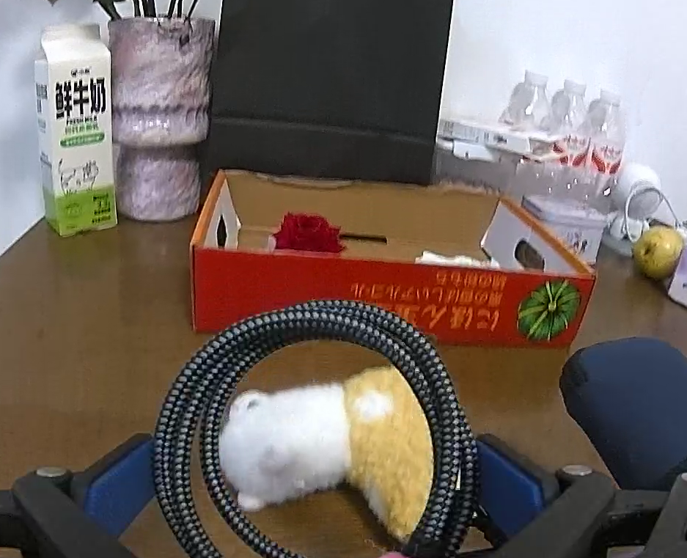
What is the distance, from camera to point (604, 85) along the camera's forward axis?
0.696 meters

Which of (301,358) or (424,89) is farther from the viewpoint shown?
(424,89)

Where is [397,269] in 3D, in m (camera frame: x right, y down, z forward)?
(0.039, -0.007, 0.395)

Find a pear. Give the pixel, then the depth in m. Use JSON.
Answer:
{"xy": [658, 252], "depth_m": 0.616}

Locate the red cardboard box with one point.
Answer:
(393,303)

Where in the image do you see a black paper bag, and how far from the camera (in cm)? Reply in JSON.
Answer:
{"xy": [331, 69], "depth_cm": 56.3}

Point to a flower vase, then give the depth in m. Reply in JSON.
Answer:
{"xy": [162, 113], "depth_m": 0.549}

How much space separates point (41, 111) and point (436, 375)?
548 mm

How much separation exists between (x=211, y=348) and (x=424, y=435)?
143mm

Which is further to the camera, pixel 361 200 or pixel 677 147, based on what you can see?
pixel 677 147

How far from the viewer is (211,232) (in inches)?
17.29

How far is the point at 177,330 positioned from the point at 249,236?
206 mm

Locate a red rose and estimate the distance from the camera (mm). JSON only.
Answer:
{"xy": [309, 234], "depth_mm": 425}

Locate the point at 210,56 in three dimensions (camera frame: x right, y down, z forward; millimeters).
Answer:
(-146, -250, 563)

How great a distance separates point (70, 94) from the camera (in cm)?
49.5

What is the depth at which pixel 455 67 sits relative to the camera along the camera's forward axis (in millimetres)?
677

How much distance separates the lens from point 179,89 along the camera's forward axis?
1.798 feet

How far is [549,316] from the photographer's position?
0.430 meters

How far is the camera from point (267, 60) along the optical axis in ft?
1.822

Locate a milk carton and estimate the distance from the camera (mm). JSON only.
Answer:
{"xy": [75, 142], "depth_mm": 519}

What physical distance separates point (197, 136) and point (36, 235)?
0.704 ft

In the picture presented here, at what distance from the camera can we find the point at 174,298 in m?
0.451

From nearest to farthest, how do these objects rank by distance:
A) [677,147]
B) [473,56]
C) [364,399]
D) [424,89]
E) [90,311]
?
1. [364,399]
2. [90,311]
3. [424,89]
4. [473,56]
5. [677,147]
